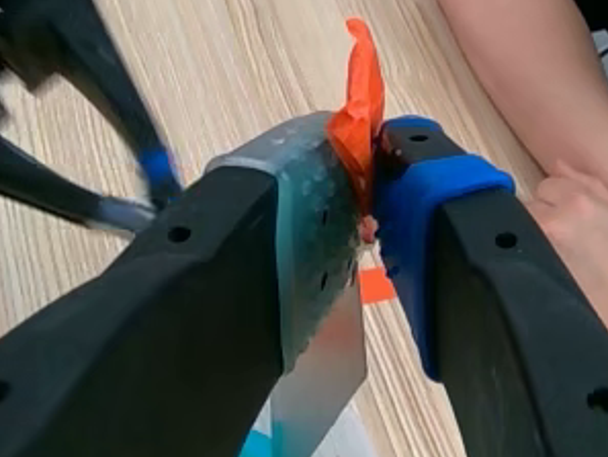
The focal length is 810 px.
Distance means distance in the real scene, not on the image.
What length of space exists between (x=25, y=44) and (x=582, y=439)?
23.3 cm

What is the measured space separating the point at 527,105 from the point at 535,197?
0.265ft

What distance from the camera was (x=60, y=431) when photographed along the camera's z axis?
0.224 ft

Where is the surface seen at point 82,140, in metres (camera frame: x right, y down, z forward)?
(-0.116, -0.048, 0.449)

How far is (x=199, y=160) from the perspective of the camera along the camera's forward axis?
466 mm

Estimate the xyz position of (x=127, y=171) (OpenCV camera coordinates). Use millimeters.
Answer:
(-92, -32, 448)

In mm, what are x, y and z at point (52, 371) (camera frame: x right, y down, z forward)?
(-20, 11, 71)

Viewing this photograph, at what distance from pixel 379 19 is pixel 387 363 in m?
0.264

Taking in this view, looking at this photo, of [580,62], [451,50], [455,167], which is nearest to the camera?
[455,167]

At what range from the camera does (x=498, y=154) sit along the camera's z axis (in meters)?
0.549

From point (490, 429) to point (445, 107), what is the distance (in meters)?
0.490

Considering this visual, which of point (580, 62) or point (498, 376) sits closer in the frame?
point (498, 376)

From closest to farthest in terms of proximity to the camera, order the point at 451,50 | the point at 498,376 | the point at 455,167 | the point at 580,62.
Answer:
the point at 498,376, the point at 455,167, the point at 580,62, the point at 451,50

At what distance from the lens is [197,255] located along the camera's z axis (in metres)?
0.088

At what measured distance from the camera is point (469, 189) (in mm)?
100

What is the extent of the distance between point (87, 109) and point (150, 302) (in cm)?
39.9

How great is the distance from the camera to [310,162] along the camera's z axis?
0.113m

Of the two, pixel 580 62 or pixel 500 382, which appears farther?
pixel 580 62

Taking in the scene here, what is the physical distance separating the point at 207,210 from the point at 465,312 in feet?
0.105

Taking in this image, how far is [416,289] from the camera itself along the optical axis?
10.9cm

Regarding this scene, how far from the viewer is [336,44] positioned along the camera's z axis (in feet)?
1.801

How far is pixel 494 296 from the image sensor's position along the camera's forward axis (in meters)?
0.080
